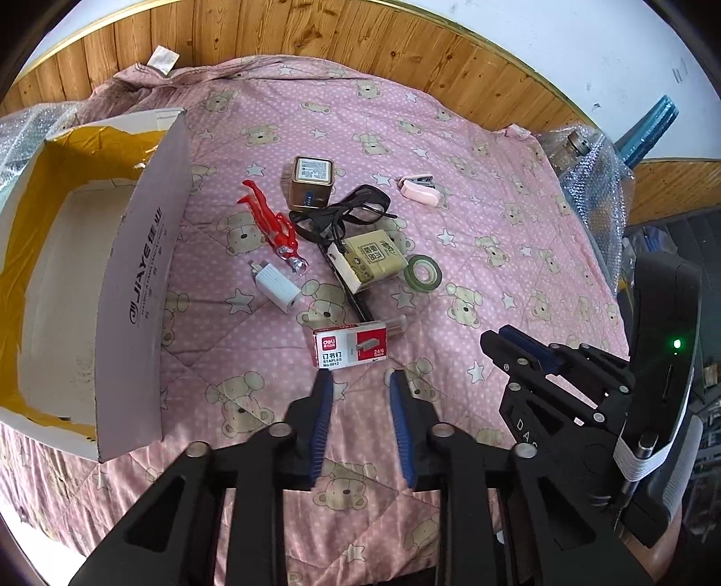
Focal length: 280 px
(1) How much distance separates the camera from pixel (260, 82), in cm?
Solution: About 36.1 centimetres.
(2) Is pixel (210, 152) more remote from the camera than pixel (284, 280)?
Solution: Yes
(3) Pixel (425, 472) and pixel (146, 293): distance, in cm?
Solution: It comes to 24.0 centimetres.
